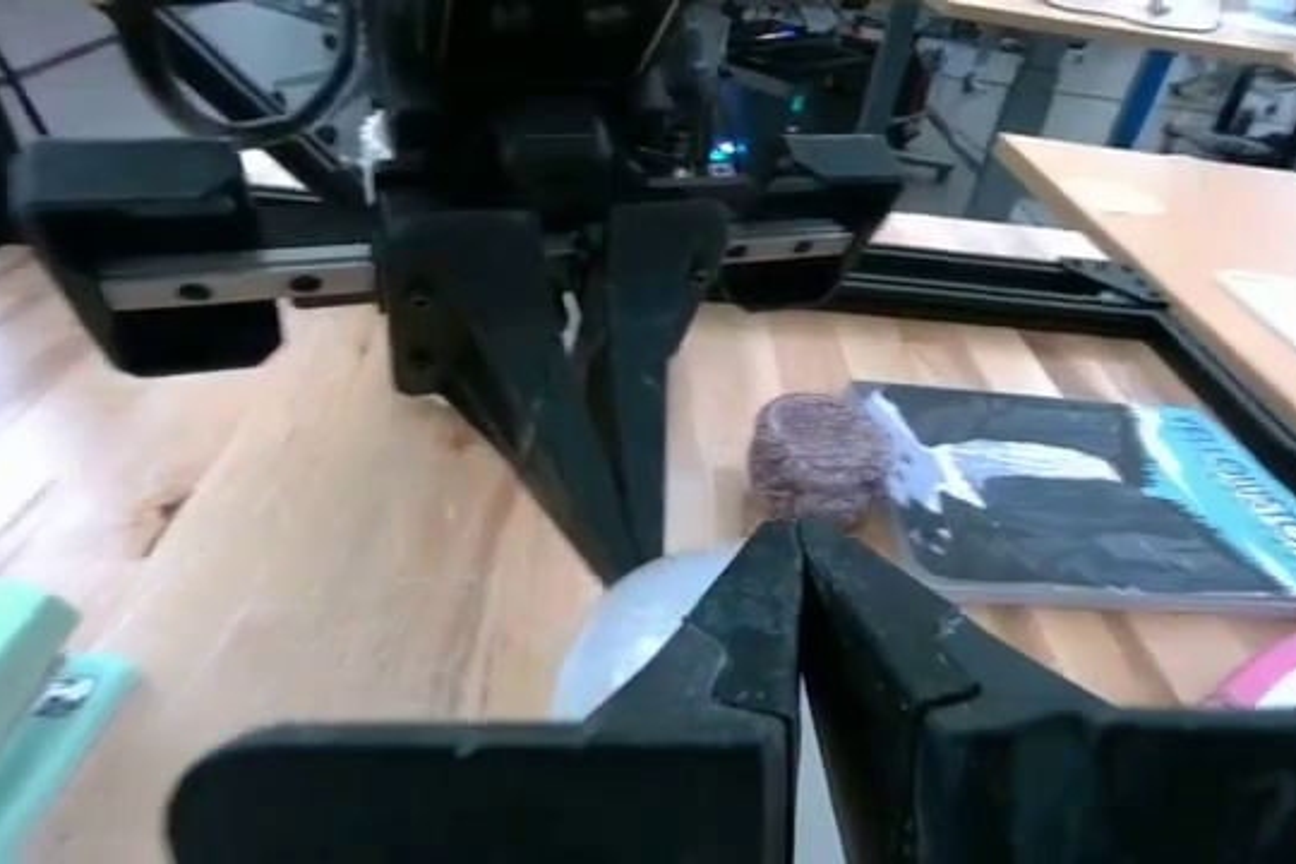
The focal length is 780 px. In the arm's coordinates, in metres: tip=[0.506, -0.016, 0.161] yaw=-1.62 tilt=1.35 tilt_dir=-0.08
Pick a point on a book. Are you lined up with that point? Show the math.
Book: at (1071, 502)
Where the gripper would land if lowered vertically: below the picture
Error right in the picture ≈ 0.176 m
Error up in the picture ≈ 0.205 m
Picture right, in the arm's axes = (cos(yaw), sin(yaw)) = (cos(-1.62), sin(-1.62)) = (-0.049, -0.999)
Picture up, in the arm's axes = (-sin(yaw), cos(yaw)) = (0.999, -0.049)
Move = error right · picture right + error up · picture up = 0.176 · (-0.049, -0.999) + 0.205 · (0.999, -0.049) = (0.196, -0.186) m
Goal = tip + move = (0.506, -0.016) + (0.196, -0.186) = (0.702, -0.202) m
Length of the move = √(0.196² + (-0.186)²) = 0.270 m
Lined up (within 0.02 m)? 0.270 ≥ 0.02, so no
